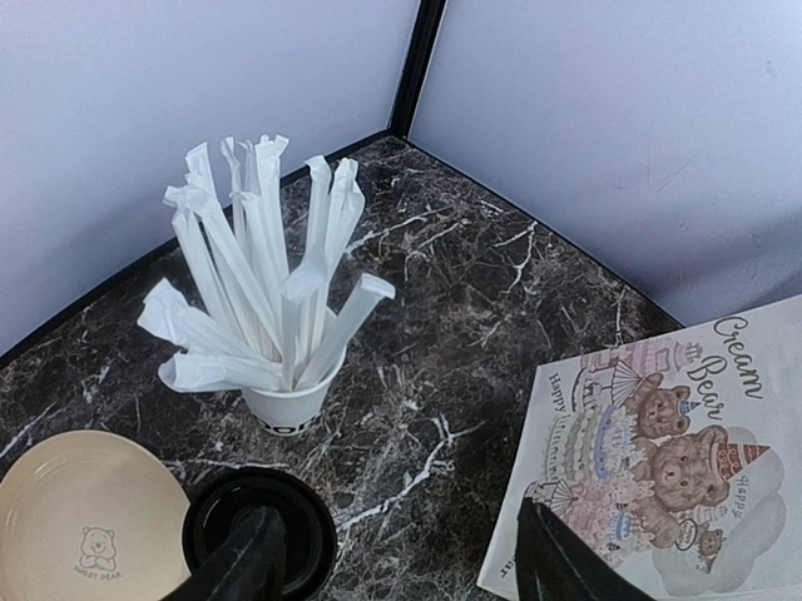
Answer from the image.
(1) Is the claim 'the printed paper bag near (664, 452) is not on the left side of the photo' correct?
Solution: yes
(2) Which direction, left or right, do you sweep the black lid near (306, 526) to get it closer to the gripper, as the camera sees it?
Solution: right
(3) If the gripper slid straight sideways into the black lid near (306, 526), which side of the black lid near (306, 526), as the camera sees it, would not take the hit, right or left?
Solution: left
(4) In a 1x2 grid whose cells are indexed by decreasing x, which cell contains the printed paper bag near (664, 452), column 0 or column 1?
Solution: column 0
